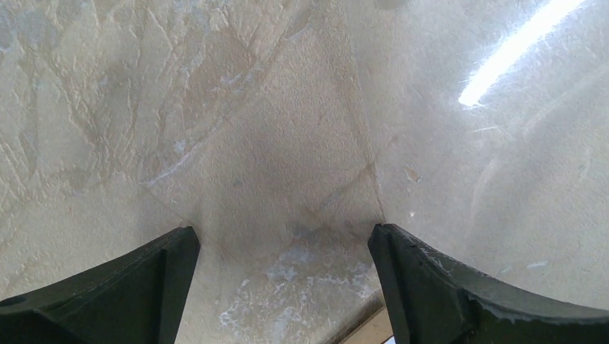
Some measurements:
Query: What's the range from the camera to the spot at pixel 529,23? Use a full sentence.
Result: Measured from the camera, the spot at pixel 529,23 is 13.2 centimeters away.
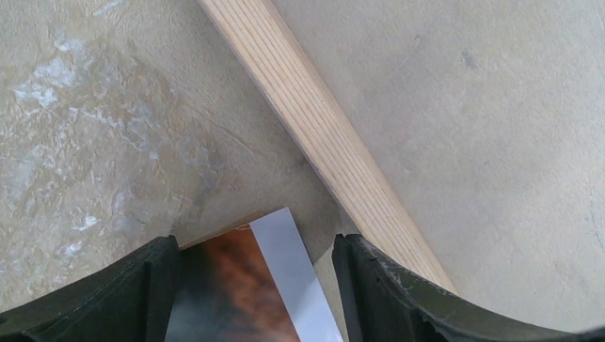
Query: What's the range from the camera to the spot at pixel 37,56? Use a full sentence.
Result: Measured from the camera, the spot at pixel 37,56 is 12.9 centimeters away.
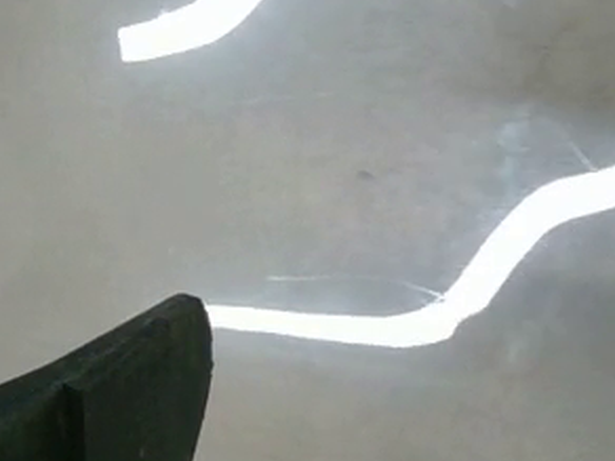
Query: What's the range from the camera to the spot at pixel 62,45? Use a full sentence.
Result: Measured from the camera, the spot at pixel 62,45 is 23.3 centimeters away.
